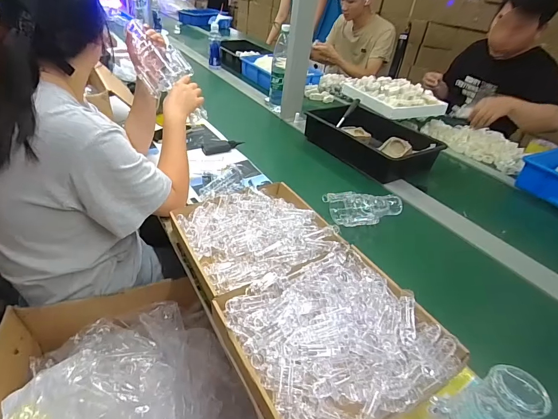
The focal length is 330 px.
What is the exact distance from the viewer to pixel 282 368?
1.579 feet

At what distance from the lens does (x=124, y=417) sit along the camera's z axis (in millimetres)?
632

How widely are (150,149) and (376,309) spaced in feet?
2.641

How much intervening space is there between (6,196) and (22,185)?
1.70 inches

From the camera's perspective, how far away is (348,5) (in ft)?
5.946

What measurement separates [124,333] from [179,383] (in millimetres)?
180

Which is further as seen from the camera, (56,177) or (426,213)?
(426,213)

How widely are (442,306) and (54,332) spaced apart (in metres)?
1.030

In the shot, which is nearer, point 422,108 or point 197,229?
point 197,229

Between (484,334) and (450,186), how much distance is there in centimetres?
66.8

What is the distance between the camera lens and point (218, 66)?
74.02 inches

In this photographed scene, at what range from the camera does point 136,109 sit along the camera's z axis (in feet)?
3.051

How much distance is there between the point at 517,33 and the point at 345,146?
2.758ft

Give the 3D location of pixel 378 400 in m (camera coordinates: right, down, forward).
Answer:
(0.133, 0.258, 0.466)

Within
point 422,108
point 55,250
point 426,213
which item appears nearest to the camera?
point 55,250

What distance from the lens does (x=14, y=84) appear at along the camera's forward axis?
531 mm

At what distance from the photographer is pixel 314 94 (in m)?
1.619

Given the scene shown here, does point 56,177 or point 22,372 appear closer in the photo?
point 56,177

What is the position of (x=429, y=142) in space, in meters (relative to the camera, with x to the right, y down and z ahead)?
(0.468, -0.211, 1.100)

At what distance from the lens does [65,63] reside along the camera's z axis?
606mm

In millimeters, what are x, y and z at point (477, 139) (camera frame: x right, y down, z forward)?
(714, -254, 1287)

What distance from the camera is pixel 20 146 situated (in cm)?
53.4

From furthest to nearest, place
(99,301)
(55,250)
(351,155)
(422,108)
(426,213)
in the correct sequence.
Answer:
(422,108) > (351,155) > (426,213) > (99,301) > (55,250)
